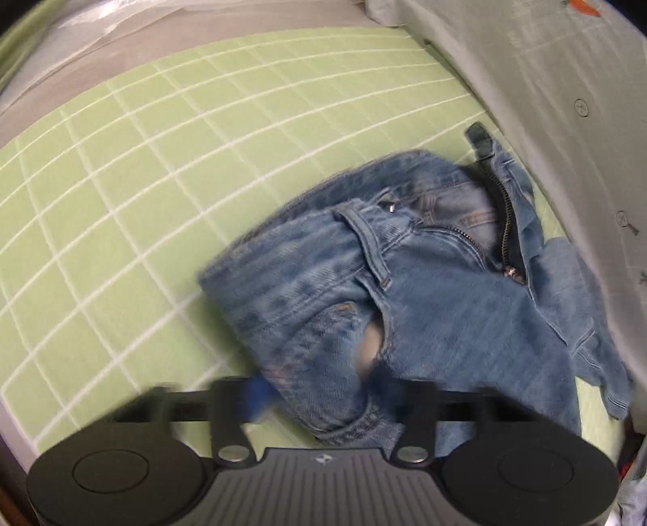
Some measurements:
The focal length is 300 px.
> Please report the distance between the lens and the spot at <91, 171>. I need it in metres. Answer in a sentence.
Measured from the camera, the spot at <91, 171> is 0.143 m away.
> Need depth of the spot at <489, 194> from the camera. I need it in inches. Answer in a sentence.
Relative to the camera, the spot at <489, 194> sits at a depth of 8.4 in.
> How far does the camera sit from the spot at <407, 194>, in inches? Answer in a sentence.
The depth of the spot at <407, 194> is 7.9 in.
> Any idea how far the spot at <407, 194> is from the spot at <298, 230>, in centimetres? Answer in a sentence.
The spot at <298, 230> lies at a distance from the spot at <407, 194> of about 9.8 cm.
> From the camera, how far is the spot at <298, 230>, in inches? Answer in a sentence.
The spot at <298, 230> appears at a camera distance of 5.7 in.
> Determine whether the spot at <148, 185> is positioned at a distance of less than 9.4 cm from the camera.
No.
